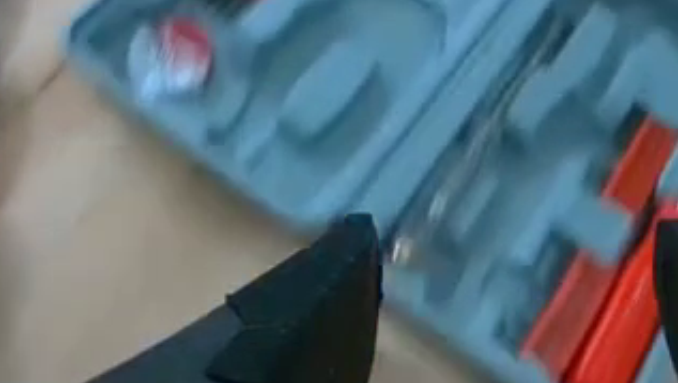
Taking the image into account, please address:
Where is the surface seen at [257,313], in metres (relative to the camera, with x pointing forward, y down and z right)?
(0.076, 0.013, -0.008)

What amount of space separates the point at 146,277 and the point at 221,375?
0.205 meters

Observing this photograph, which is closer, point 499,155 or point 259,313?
point 259,313

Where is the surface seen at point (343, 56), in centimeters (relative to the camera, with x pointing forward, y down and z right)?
(28.1, -5.5, 0.2)

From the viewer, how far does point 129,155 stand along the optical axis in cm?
27.4

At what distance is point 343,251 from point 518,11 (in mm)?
225

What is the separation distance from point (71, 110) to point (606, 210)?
0.209m

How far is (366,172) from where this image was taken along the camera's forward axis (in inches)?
10.08

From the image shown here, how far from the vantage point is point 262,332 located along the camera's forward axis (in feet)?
0.238

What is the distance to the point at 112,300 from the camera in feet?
0.846

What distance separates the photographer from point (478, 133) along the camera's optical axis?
272 millimetres

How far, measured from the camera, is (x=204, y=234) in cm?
26.7

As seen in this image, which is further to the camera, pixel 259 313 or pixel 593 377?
pixel 593 377

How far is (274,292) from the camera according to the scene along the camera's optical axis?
0.269 ft

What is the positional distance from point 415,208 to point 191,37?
0.373 ft

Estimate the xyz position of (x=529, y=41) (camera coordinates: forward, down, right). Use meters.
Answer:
(0.290, -0.065, 0.083)

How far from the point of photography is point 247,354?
0.224 feet

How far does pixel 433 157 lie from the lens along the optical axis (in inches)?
10.10

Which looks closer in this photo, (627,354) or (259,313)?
(259,313)

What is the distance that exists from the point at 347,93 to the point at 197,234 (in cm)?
7.7

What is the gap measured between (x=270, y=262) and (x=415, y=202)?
5.8 centimetres
